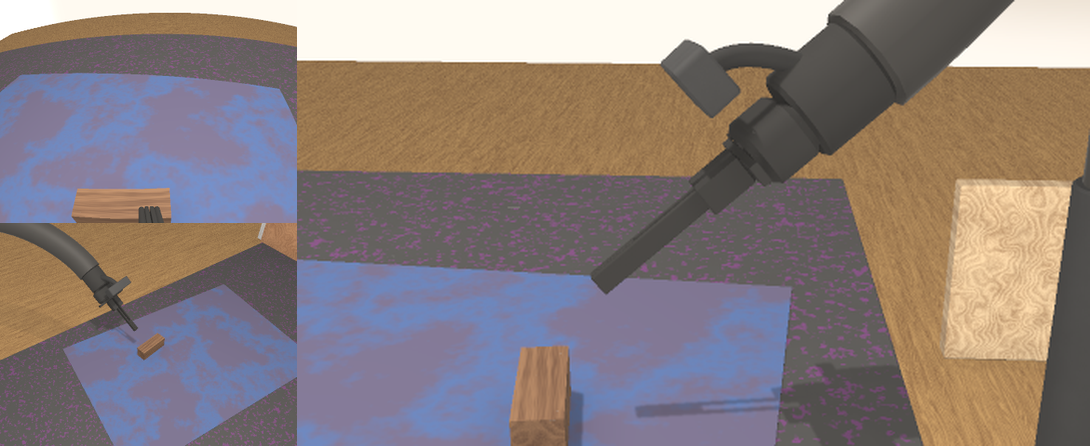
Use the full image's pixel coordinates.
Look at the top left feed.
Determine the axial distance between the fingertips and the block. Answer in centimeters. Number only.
5.7
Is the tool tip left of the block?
No.
